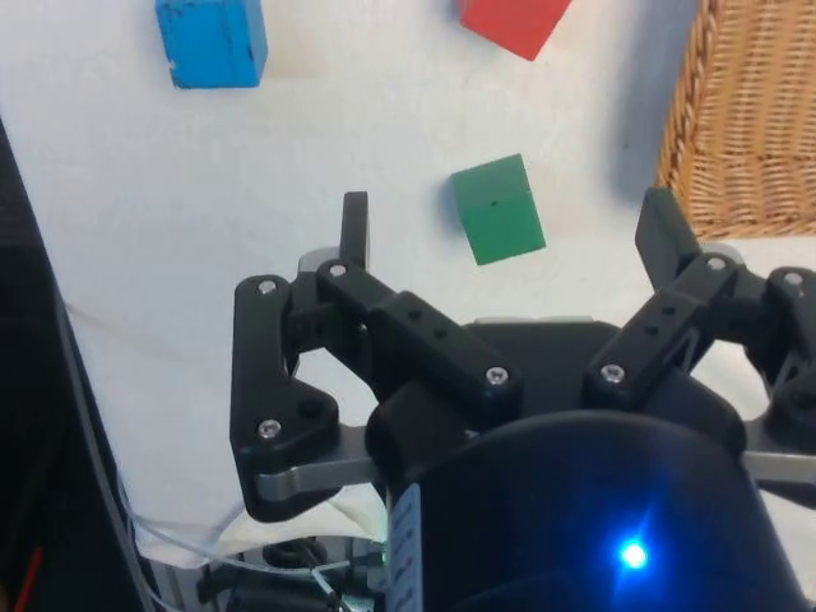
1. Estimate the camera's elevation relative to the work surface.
Roughly 48.5 centimetres
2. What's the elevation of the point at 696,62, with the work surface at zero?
Roughly 6.6 centimetres
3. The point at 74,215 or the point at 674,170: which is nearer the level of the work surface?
The point at 74,215
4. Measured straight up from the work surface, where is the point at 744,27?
Roughly 1.6 centimetres
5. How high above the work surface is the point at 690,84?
Roughly 6.5 centimetres
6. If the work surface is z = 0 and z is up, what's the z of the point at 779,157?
Roughly 1.7 centimetres
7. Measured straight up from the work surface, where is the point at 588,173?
Roughly 0.0 centimetres
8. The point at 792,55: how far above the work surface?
Roughly 1.5 centimetres
